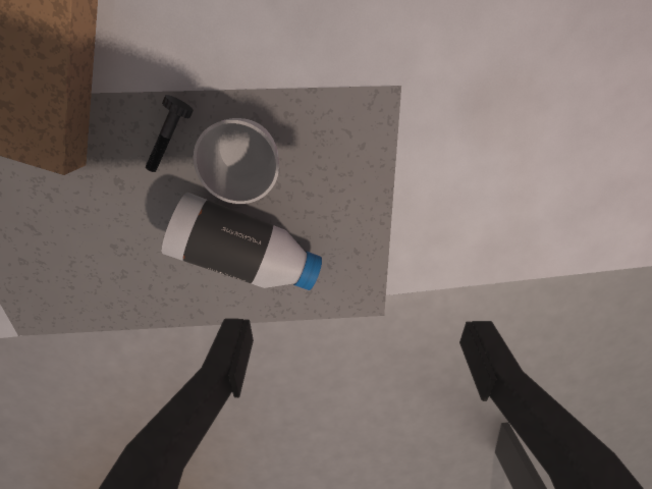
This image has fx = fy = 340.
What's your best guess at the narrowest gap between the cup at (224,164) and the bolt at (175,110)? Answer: 20 mm
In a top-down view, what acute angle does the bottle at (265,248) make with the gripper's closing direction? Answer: 25 deg
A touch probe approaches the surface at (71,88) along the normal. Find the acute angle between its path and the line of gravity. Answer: 88 deg
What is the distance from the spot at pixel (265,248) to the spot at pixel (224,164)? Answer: 70 mm
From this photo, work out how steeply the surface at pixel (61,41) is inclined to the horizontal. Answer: 0 deg
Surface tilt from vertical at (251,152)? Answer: 90 deg
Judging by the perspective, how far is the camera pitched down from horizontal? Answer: 62 deg
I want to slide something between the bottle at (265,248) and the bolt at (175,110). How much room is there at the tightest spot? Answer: 27 mm
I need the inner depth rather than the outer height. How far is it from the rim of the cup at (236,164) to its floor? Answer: 42 mm
